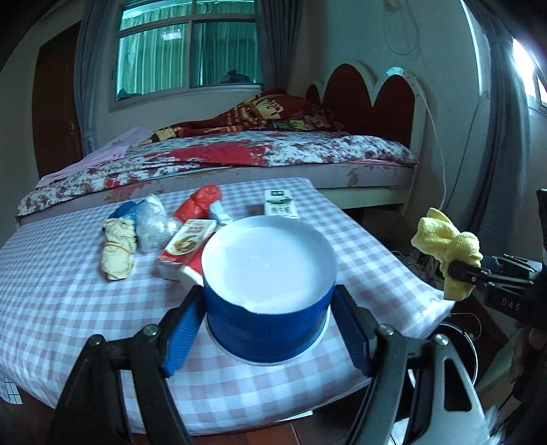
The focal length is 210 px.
Prompt: Report the depth value at the spot at pixel <317, 116>. Use mm.
Response: Depth: 1312 millimetres.

Prompt: How far is the spot at pixel <244, 349> away from the spot at pixel <317, 116>? Use mm.
Response: approx 1558 millimetres

Prompt: What distance is there between the spot at pixel <363, 71> and the spot at pixel <431, 253>? Use mm.
Response: Somewhere around 1406 millimetres.

Prompt: distance camera the spot at pixel <363, 71>
Use mm.
Response: Close to 953 millimetres.

